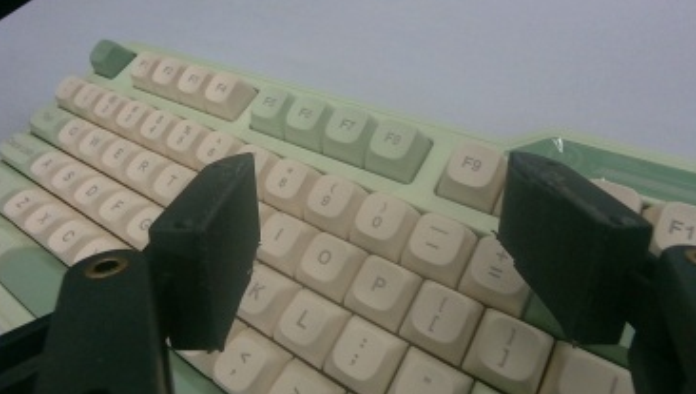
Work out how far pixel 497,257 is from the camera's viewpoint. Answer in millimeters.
113 millimeters
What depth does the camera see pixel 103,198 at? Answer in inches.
6.5 inches
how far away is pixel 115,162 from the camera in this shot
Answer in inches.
7.0 inches
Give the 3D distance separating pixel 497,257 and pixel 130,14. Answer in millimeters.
346 millimeters
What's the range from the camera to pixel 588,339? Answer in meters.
0.074 meters
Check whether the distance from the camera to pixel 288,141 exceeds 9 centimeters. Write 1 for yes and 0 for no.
1
